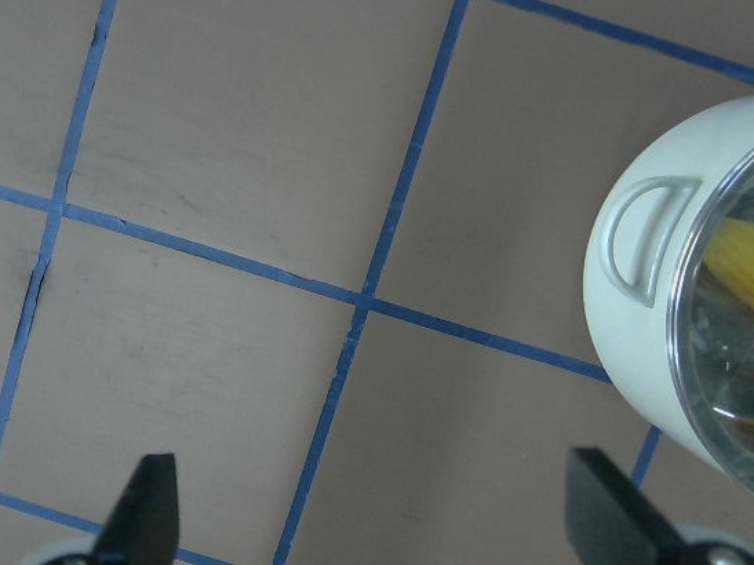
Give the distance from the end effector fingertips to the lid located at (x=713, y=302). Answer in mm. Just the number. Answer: 366
